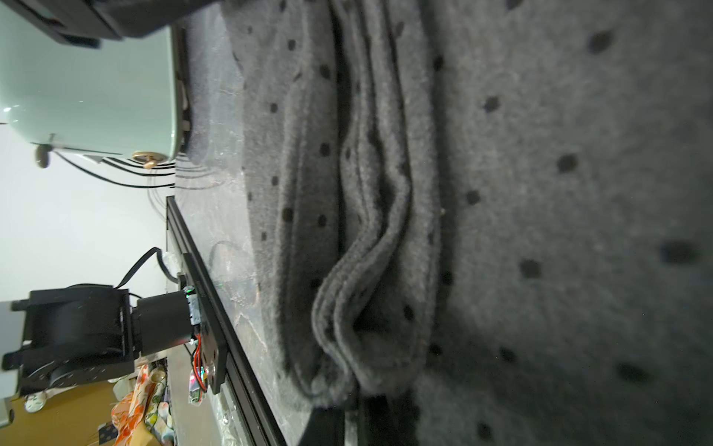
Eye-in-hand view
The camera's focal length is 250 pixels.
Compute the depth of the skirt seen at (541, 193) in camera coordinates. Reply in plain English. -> Approximately 0.059 metres.
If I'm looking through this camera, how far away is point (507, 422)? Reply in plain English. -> Point (507, 422) sits about 0.073 metres away.
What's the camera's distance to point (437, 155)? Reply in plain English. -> About 0.075 metres.
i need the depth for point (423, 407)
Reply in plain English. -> I'd say 0.090 metres.
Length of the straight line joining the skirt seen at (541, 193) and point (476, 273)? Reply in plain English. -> It's about 0.026 metres.
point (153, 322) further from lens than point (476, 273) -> yes
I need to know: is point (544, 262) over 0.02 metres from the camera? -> yes
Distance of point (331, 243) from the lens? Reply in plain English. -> Depth: 0.096 metres.
